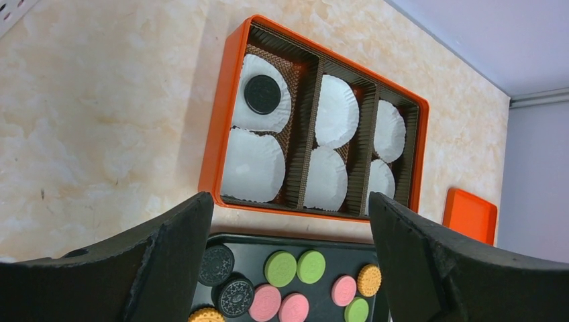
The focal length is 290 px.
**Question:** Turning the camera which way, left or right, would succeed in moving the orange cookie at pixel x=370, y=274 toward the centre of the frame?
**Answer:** Right

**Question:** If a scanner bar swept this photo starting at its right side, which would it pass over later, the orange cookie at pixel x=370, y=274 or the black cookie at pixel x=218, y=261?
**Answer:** The black cookie

